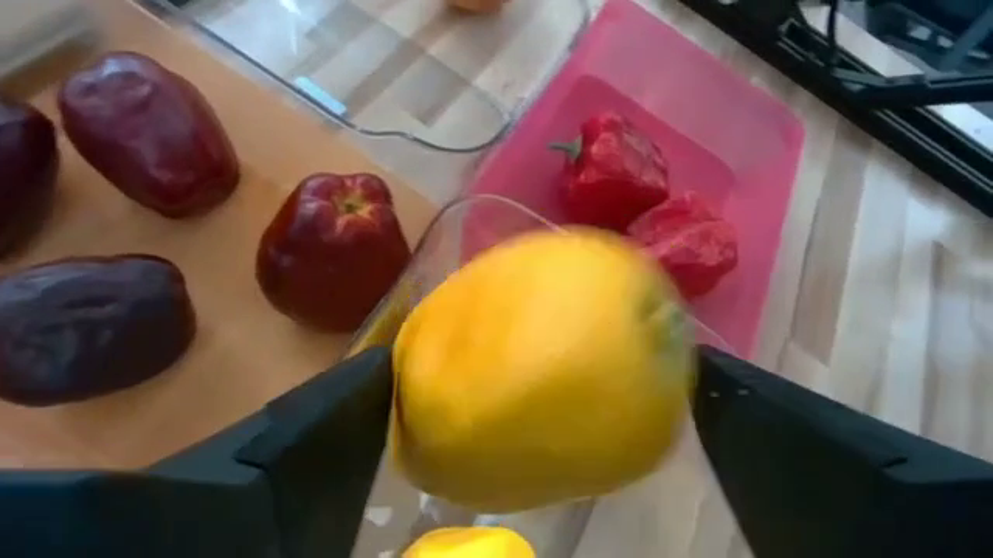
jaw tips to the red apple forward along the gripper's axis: 5 inches
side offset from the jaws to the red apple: left 3 inches
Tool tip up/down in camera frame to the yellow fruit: up
